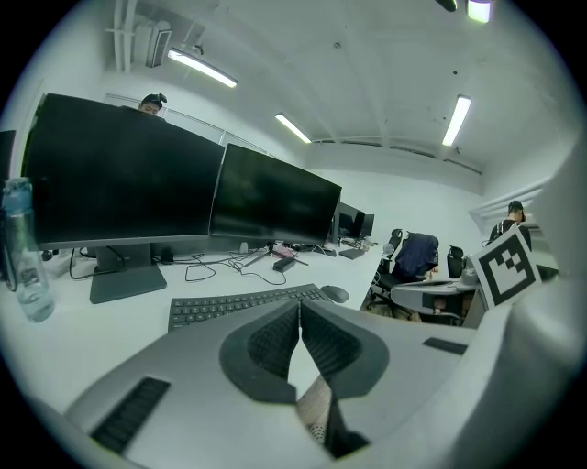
- Need depth of point [299, 183] from the camera. Use metres. Return JSON.
- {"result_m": 0.61}
- Where along the depth axis is point [284, 119], counting from the camera? Use metres. Return JSON.
- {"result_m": 2.33}
- Need depth of point [377, 309] from the camera. Use metres. Return JSON.
- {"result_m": 1.59}
- Tell me whether point [299, 147] is closer to the camera than point [321, 327]. Return JSON.
- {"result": false}
- Point [320, 324] is how far from the camera? Use metres. Return JSON.
- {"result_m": 0.08}
